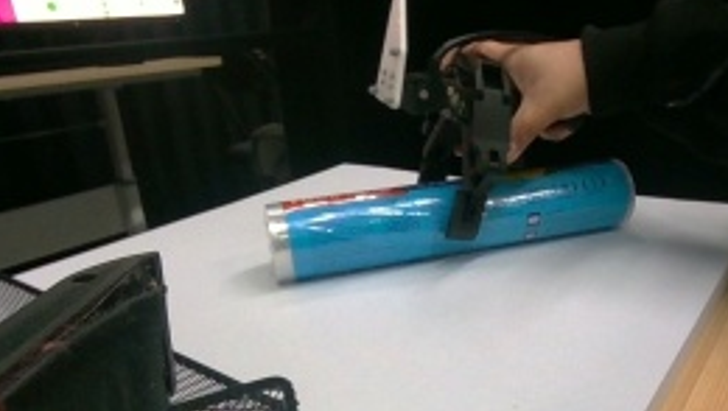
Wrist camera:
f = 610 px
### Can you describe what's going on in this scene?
A person's hand is holding a black gripper-like device over a shiny blue cylinder lying on a white tabletop. A dark object and some black mesh are in the near left corner, and behind the table there is a dark backdrop with part of a lit screen.

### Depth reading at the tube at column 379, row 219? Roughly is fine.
Around 46 centimetres.

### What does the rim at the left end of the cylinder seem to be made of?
It seems to be made of shiny, silvery metal.

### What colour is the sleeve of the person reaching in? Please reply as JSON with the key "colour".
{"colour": "black"}

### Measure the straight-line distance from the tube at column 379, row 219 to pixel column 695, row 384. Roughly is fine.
Around 24 centimetres.

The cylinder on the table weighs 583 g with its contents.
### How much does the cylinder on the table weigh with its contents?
583 g

